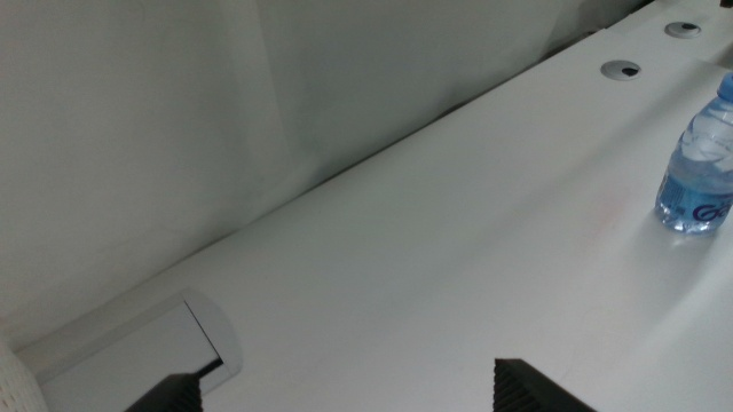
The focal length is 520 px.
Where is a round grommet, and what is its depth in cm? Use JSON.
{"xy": [620, 69], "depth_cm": 67.8}
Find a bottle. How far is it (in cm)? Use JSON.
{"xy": [695, 189], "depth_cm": 46.4}
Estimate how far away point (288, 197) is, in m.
0.594
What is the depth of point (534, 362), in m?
0.422
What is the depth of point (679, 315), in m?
0.431
